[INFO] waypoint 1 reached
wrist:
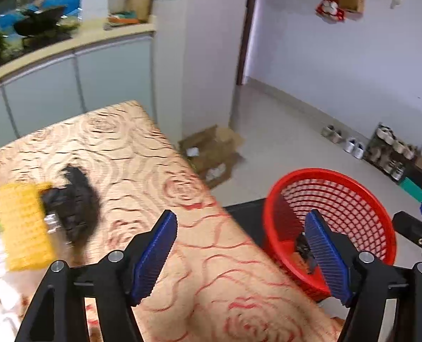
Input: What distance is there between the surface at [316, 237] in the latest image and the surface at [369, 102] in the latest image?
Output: 1889 mm
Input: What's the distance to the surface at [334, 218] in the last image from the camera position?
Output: 345 mm
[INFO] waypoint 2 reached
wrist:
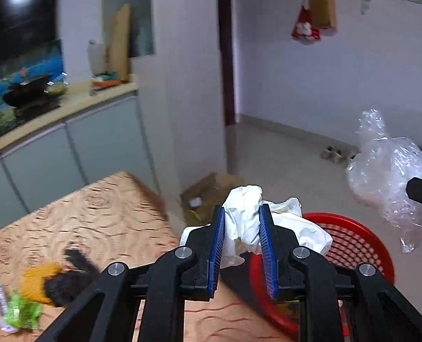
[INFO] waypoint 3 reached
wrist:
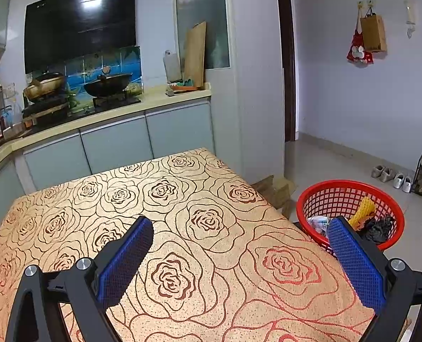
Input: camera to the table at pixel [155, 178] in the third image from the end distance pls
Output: 281 mm
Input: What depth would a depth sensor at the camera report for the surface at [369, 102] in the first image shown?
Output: 1384 mm
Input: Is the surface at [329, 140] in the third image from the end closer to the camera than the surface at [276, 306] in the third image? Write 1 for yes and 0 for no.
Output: 0
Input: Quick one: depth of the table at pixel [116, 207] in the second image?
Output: 377 mm
